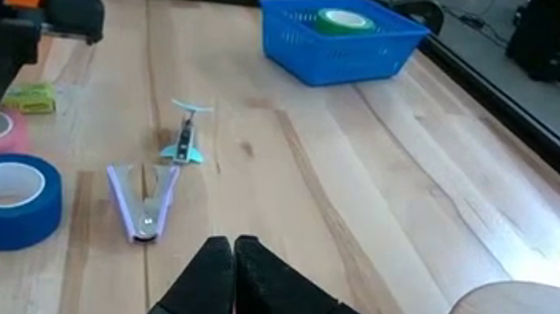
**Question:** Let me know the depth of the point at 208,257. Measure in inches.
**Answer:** Roughly 3.7 in.

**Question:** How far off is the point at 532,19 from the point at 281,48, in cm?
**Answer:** 334.3 cm

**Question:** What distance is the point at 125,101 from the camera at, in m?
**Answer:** 0.427 m or so.

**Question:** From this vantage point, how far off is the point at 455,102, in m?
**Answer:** I'd say 0.572 m.

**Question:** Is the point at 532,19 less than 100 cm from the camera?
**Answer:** no

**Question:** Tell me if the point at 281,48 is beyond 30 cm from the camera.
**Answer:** yes

